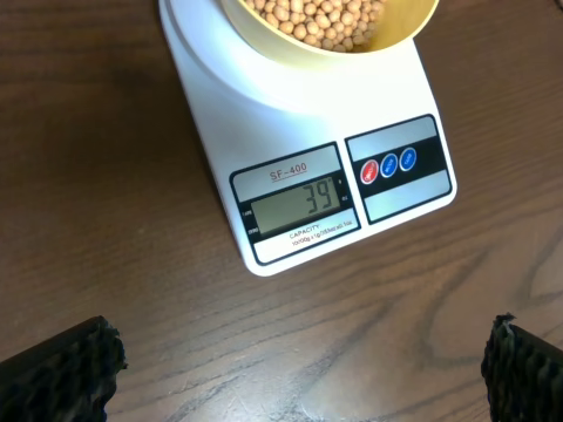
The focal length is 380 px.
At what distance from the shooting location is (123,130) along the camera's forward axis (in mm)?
222

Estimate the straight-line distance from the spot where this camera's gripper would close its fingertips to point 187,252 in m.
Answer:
0.141

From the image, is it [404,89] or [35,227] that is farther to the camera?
[404,89]

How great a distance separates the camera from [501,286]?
26.9cm

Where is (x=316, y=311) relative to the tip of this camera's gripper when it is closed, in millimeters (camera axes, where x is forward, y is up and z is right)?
(141, -29, 17)

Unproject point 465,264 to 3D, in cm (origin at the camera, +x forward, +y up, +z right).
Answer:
(26.4, -3.8, 13.1)

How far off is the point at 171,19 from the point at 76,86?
0.215 ft

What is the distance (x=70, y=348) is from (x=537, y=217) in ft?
1.039

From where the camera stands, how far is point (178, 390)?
21.5 cm

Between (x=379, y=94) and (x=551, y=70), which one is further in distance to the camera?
(x=551, y=70)

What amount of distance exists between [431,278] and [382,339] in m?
0.054

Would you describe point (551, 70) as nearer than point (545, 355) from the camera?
No

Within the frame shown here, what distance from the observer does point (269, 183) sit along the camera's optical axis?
216 millimetres

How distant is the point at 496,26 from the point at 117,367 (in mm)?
344

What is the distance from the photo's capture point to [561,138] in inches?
11.66

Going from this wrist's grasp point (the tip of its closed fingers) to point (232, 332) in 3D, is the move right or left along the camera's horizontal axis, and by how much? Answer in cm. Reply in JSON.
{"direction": "left", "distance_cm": 3.3}

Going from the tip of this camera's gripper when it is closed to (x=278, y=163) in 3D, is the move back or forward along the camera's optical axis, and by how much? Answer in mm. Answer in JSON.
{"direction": "forward", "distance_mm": 123}

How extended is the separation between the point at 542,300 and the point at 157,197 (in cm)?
28.5

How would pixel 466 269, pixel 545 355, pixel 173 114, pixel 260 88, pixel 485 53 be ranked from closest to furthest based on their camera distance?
pixel 545 355 < pixel 260 88 < pixel 173 114 < pixel 466 269 < pixel 485 53

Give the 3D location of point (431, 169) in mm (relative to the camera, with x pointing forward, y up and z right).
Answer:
(244, 27, 98)

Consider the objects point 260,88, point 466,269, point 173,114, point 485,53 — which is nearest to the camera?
point 260,88

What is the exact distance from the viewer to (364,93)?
23.1 cm

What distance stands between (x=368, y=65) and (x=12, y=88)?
0.646ft

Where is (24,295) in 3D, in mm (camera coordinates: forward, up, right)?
(203, -44, -132)

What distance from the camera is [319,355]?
234 millimetres

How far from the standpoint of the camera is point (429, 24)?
0.909 ft

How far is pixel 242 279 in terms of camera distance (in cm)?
22.8
